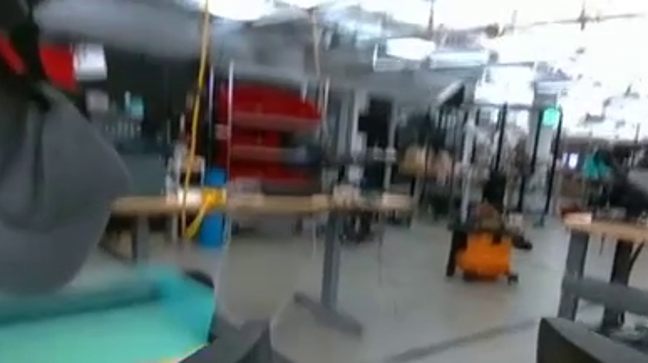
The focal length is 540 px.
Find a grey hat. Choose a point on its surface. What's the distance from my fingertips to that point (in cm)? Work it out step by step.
Where the fingertips would meet: pixel (401, 339), depth ≈ 10.9 cm
Grey hat: pixel (51, 169), depth ≈ 53.6 cm
Ahead = object depth - fingertip depth = 53.6 - 10.9 = 42.7 cm
Right of the fingertips ≈ -30.8 cm
Down from the fingertips ≈ -9.6 cm
Straight-line distance = sqrt(ahead^2 + right^2 + down^2) = sqrt(42.7^2 + (-30.8)^2 + (-9.6)^2) = 53.5 cm
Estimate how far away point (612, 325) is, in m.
2.811
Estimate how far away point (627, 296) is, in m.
2.485
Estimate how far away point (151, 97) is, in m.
4.513
